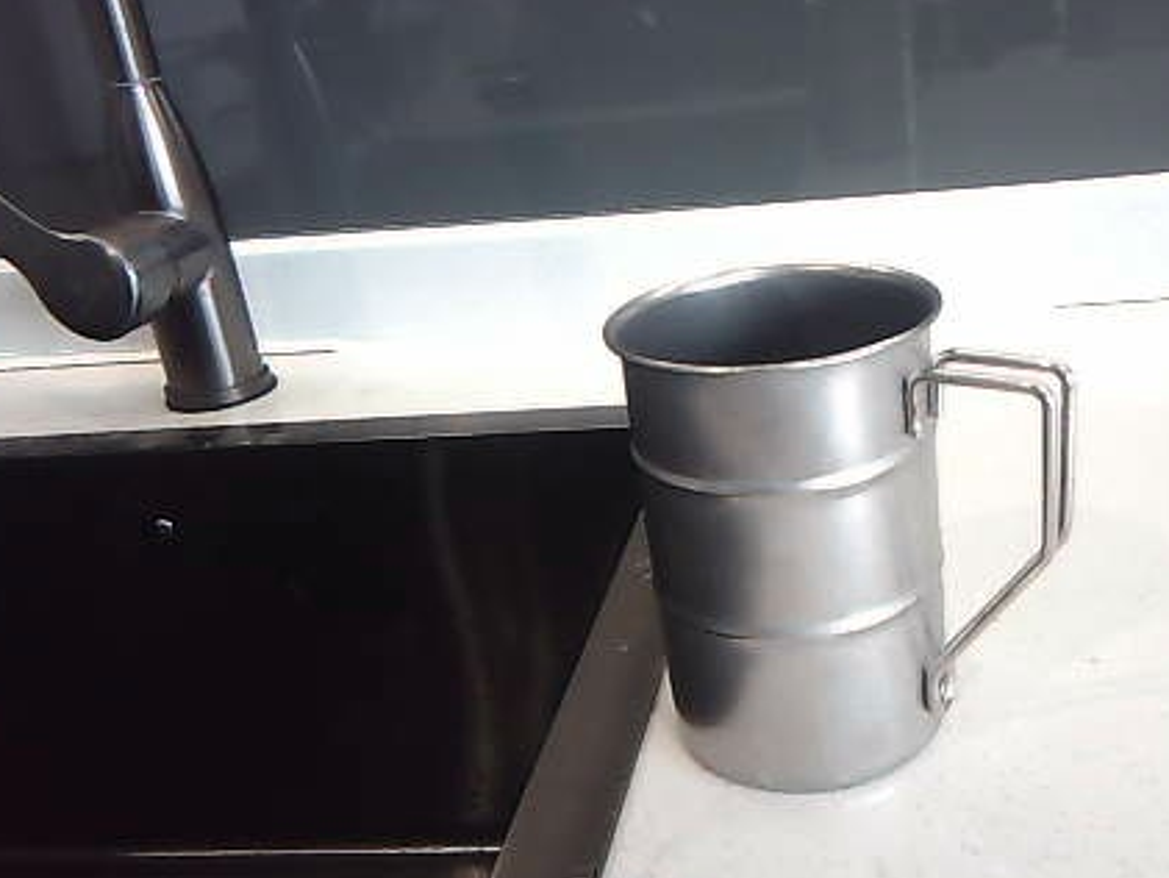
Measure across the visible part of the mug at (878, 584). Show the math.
Real size ≈ 12.0 cm
Edge pixels: (817, 264), (912, 758)
Apparent size = √((912 − 817)² + (758 − 264)²) = 503 px
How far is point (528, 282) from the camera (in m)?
0.619
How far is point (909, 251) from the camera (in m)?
0.598
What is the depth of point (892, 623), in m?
0.280
